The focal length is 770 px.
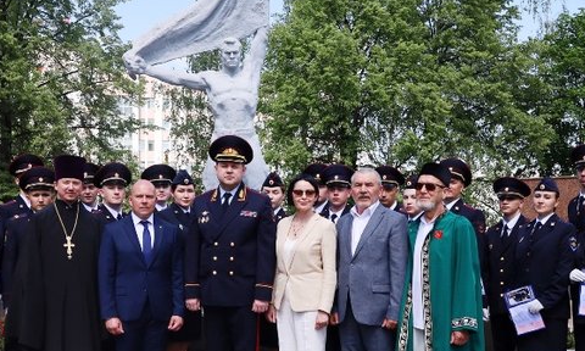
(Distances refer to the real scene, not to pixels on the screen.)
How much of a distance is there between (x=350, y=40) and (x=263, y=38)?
48.0ft

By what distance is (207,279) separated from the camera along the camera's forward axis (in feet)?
20.3

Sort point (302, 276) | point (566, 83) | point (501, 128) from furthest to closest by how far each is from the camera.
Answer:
point (566, 83) > point (501, 128) > point (302, 276)

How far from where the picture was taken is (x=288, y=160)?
26.4 meters

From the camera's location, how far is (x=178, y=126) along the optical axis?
33.4m

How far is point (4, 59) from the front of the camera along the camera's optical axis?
23.1 metres

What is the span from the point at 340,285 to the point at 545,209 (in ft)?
6.71

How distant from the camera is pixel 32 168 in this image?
7.14 m

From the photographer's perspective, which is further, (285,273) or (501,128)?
(501,128)

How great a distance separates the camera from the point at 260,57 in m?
11.2

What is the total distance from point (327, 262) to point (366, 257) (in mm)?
306

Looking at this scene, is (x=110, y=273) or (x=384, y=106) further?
(x=384, y=106)

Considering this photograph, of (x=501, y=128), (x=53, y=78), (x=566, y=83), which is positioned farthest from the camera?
(x=566, y=83)

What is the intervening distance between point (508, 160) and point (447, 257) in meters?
25.3

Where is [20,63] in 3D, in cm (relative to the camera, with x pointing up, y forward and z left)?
(334, 2260, 813)

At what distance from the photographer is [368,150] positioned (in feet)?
93.0

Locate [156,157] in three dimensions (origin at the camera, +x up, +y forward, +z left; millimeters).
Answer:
(1624, 69890, 12462)

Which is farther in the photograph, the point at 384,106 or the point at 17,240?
the point at 384,106

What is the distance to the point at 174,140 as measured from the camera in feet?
113

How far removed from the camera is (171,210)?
7752 millimetres

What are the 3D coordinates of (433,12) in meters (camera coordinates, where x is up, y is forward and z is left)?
(6.02, 29.03, -5.20)

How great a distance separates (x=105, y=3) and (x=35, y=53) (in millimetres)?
3209

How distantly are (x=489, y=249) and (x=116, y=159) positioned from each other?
20065 millimetres
